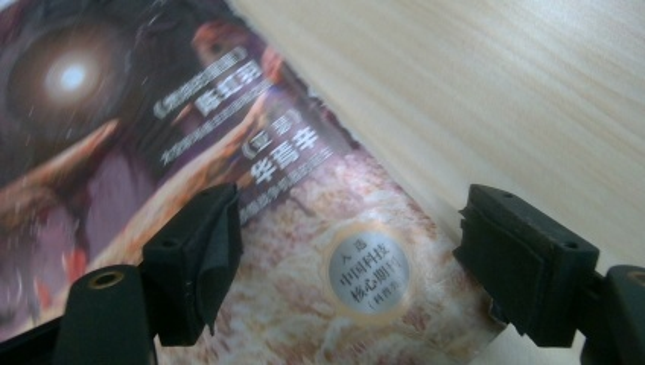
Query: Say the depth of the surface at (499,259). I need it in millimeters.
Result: 77
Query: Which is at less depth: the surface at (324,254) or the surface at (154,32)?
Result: surface at (324,254)
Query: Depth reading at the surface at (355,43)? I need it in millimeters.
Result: 131
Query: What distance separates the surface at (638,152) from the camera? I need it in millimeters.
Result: 114
